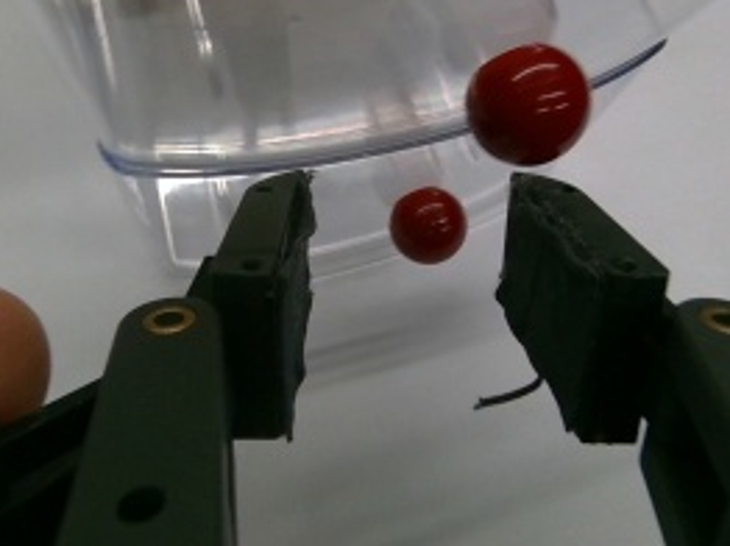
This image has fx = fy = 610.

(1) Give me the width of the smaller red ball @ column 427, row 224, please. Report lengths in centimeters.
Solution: About 1.7 cm
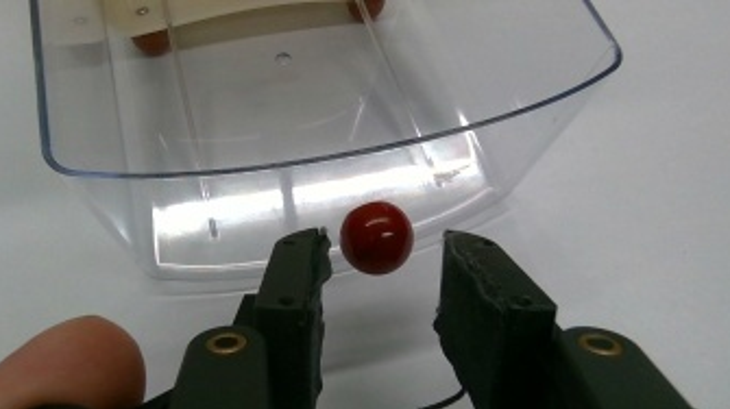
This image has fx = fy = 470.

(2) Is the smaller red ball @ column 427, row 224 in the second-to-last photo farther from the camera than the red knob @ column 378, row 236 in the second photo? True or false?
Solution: True
